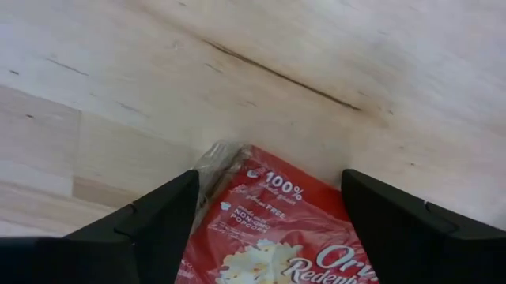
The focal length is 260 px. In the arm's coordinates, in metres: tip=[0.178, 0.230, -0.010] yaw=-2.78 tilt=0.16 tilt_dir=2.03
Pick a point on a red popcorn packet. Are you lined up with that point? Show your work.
Red popcorn packet: at (272, 233)
Going straight down, the gripper lands at: (277, 184)
Error right in the picture: about -0.002 m
Error up in the picture: about -0.023 m
Picture right, in the arm's axes = (cos(yaw), sin(yaw)) = (cos(-2.78), sin(-2.78)) = (-0.935, -0.354)
Picture up, in the arm's axes = (-sin(yaw), cos(yaw)) = (0.354, -0.935)
Move = error right * picture right + error up * picture up = -0.002 * (-0.935, -0.354) + (-0.023) * (0.354, -0.935) = (-0.006, 0.022) m
Target = tip + move = (0.178, 0.230) + (-0.006, 0.022) = (0.172, 0.252) m
Length of the move = sqrt((-0.006)^2 + 0.022^2) = 0.023 m
Lined up (within 0.02 m)? 0.023 >= 0.02, so no
